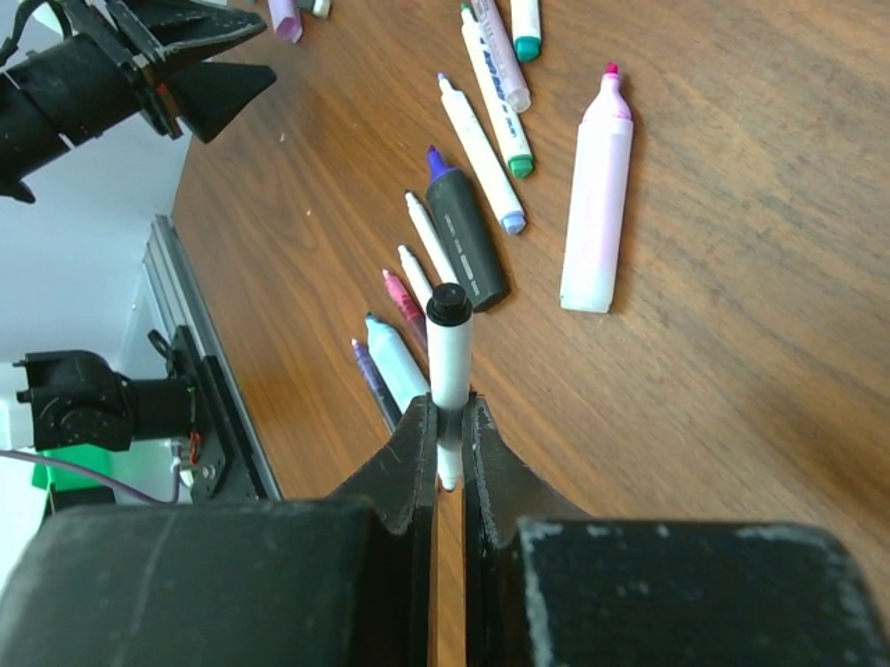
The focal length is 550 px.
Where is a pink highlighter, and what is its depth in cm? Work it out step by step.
Position in the image: (607, 125)
Opposite edges: (585, 310), (612, 64)
Span in pixels = sqrt((612 - 585)^2 + (310 - 64)^2) = 247 px
Physical span: about 10.2 cm
Depth = focal length * physical span / span in pixels = 550 * 10.2 / 247 = 22.7 cm
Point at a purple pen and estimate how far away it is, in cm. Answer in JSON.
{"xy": [371, 375], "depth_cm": 34.6}
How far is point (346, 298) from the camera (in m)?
0.38
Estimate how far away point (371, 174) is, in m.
0.36
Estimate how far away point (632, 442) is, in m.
0.22
